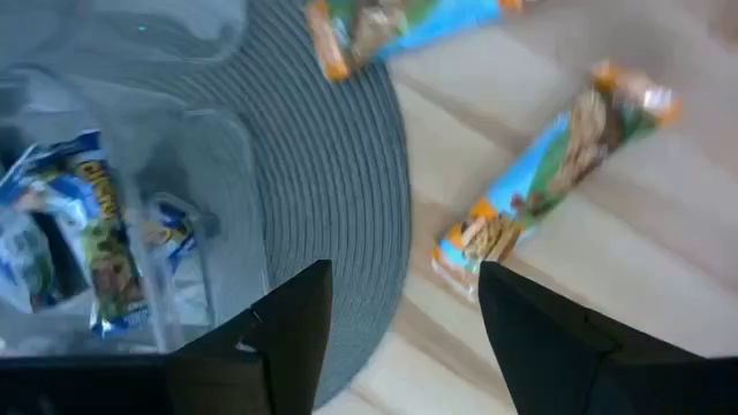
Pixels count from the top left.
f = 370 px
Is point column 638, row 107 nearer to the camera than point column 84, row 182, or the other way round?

point column 638, row 107

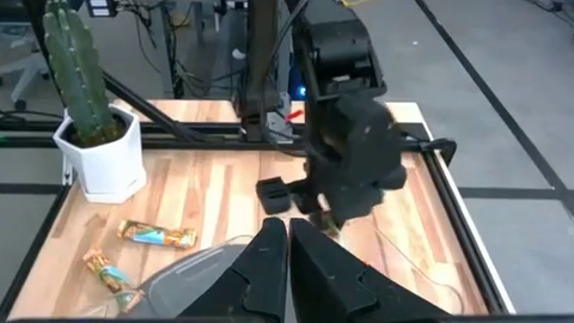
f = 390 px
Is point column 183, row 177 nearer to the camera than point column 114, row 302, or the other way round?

point column 114, row 302

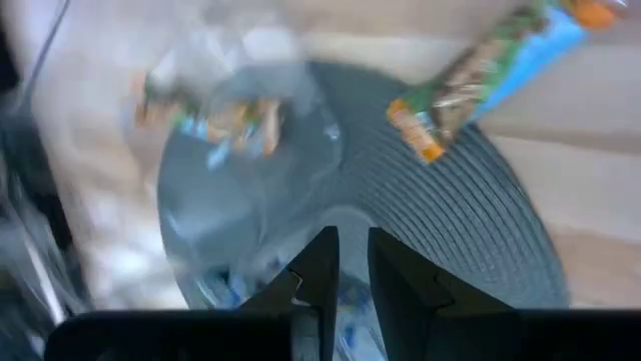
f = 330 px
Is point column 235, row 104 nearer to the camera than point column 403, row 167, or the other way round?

point column 403, row 167

